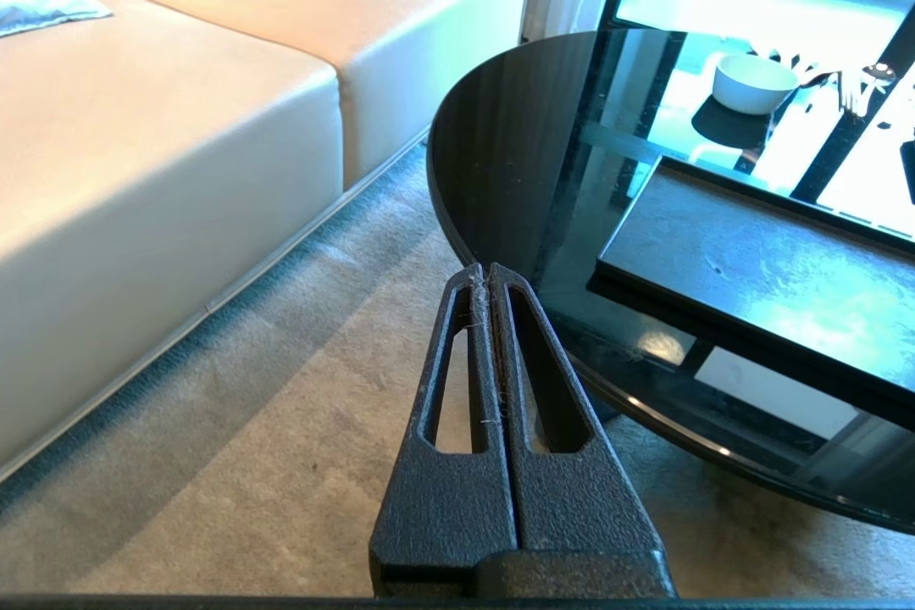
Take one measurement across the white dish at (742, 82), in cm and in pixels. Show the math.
Actual span ~ 10.3 cm
Edge pixels: (715, 75), (787, 95)
Span in pixels = sqrt((787 - 715)**2 + (95 - 75)**2) = 75 px
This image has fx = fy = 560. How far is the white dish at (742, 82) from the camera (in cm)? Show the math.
Distance from the camera = focal length * actual span / span in pixels = 560 * 10.3 / 75 = 76.9 cm
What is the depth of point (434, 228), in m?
1.316
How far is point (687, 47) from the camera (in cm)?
98.4
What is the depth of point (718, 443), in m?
0.430
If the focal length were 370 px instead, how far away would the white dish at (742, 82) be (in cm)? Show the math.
Distance from the camera = focal length * actual span / span in pixels = 370 * 10.3 / 75 = 50.8 cm
